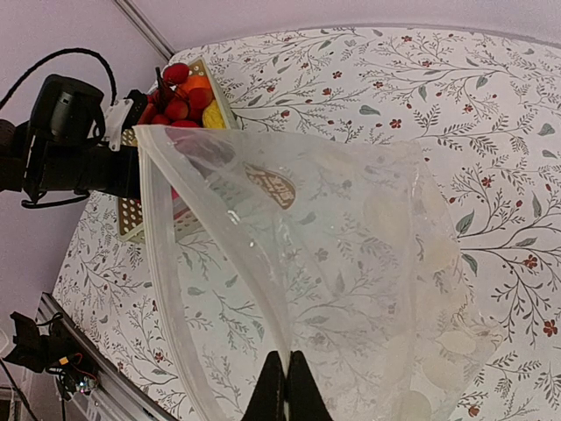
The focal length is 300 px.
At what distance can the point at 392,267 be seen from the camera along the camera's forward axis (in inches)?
11.47

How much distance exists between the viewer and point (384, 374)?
252 millimetres

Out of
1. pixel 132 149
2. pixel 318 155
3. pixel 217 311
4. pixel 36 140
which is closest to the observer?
pixel 36 140

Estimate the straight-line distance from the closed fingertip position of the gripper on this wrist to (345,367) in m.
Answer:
0.207

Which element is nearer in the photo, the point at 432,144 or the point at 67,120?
the point at 67,120

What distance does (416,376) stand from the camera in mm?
243

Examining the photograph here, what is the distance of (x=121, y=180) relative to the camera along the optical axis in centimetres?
33.4

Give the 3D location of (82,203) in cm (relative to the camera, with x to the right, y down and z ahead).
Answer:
(-49.4, -1.5, 62.8)

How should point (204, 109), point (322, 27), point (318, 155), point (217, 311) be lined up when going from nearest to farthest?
point (217, 311), point (318, 155), point (204, 109), point (322, 27)

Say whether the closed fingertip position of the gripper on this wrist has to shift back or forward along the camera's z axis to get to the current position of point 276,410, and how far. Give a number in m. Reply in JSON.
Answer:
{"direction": "back", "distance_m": 0.033}

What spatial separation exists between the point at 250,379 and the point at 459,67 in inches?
20.34

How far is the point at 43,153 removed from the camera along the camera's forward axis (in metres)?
0.236

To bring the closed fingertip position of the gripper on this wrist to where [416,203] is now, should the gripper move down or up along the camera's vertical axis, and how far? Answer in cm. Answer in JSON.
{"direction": "up", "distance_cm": 5.9}

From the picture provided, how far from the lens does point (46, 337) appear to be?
0.383m

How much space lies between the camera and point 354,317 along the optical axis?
0.906ft

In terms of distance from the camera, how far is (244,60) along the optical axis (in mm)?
561

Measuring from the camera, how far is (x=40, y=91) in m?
0.215

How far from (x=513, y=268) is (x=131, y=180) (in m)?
0.449

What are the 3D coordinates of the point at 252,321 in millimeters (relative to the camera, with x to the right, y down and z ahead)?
(-36, 133, 337)

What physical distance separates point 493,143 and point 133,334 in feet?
1.883

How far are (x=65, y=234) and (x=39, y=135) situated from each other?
490mm

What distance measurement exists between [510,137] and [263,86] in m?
0.403

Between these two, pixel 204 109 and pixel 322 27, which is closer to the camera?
pixel 204 109

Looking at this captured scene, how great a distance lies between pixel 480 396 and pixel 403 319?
0.121 meters

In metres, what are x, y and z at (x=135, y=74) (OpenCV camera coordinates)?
(-0.398, -0.366, 0.688)

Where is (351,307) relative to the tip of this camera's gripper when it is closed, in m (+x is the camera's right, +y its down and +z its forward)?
(0.068, 0.045, 0.187)

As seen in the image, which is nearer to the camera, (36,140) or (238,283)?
(36,140)
